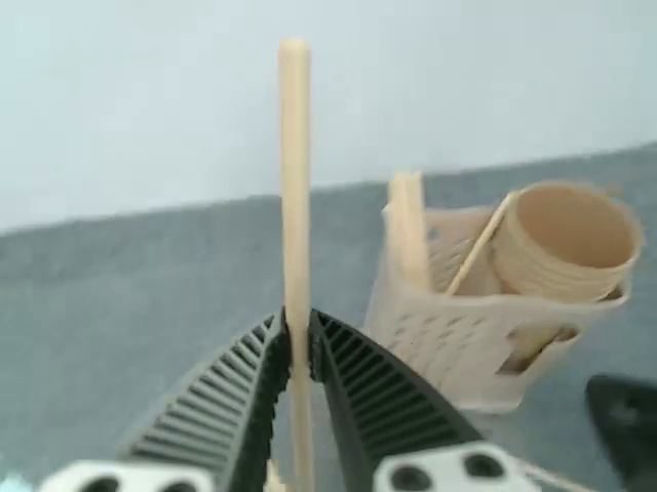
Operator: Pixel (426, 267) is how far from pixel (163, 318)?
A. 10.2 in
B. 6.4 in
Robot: A. 10.2 in
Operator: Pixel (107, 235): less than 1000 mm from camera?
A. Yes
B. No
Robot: A. Yes
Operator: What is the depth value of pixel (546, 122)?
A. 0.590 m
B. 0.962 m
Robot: A. 0.590 m
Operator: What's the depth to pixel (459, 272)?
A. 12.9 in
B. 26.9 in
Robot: A. 12.9 in
